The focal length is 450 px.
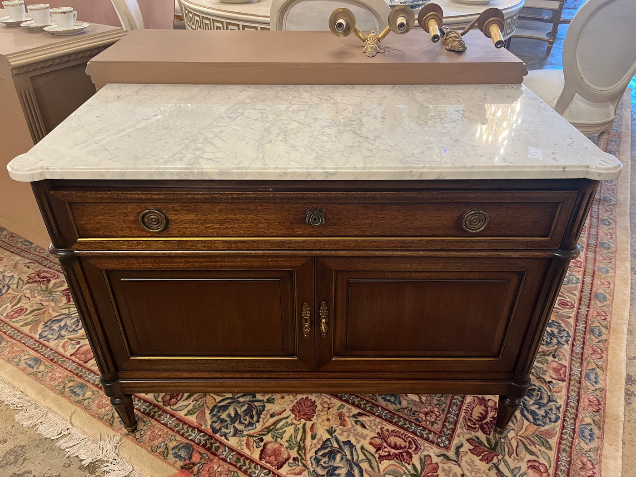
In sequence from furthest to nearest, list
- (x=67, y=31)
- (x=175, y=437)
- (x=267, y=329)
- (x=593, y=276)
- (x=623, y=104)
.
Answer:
(x=623, y=104) → (x=593, y=276) → (x=67, y=31) → (x=175, y=437) → (x=267, y=329)

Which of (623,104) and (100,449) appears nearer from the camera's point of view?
(100,449)

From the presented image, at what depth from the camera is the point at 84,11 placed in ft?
7.82

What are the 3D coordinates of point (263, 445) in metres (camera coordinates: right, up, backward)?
(-0.16, -0.59, -1.28)

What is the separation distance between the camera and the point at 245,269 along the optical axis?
0.98 meters

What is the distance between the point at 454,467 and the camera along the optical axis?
1.23 meters

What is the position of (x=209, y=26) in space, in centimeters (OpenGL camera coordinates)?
(-54, 104, -221)

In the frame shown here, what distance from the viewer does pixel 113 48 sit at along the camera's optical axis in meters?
1.23

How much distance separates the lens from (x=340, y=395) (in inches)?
55.8

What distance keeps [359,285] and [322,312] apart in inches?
4.5

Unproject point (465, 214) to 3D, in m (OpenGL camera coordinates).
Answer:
(0.30, 0.05, -0.90)

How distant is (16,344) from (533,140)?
1736 millimetres

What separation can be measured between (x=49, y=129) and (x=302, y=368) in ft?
3.89

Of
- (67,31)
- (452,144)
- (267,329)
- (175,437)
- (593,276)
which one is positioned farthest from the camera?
(593,276)

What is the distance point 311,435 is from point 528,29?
4814 millimetres

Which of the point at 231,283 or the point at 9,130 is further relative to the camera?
the point at 9,130

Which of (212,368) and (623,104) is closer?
(212,368)

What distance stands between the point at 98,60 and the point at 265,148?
0.59 meters

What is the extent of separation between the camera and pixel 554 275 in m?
0.97

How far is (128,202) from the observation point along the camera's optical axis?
89cm

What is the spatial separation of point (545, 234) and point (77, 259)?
3.24ft

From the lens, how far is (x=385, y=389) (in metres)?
1.18

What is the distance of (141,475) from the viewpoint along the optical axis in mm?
1201
